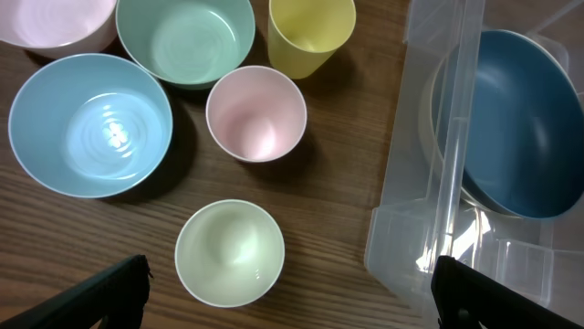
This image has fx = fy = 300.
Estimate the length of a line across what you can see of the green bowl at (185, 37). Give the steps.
Physical size ≈ 11.3 cm
Opposite edges: (122, 44), (251, 44)
Apparent size = 251 - 122 = 129 px
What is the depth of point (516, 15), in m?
0.359
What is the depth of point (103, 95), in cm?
27.7
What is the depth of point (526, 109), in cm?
35.5
